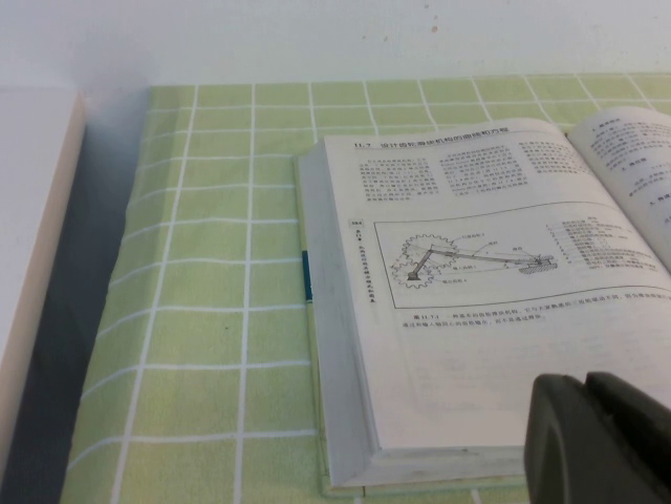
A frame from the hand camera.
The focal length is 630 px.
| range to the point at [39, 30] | 502 mm |
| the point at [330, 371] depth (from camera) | 305 mm |
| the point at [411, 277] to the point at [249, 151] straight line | 193 mm |
